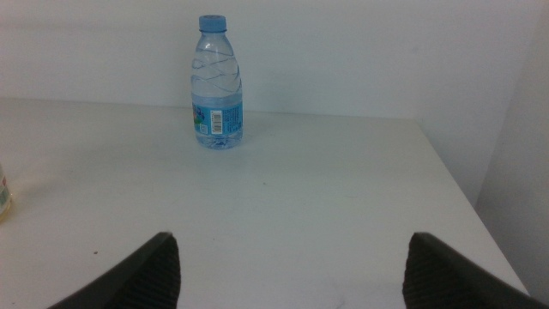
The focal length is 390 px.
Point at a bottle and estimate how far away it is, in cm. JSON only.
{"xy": [216, 84], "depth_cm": 48.3}
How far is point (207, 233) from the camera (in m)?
0.372
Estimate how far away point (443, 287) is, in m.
0.095
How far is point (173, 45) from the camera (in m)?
0.612
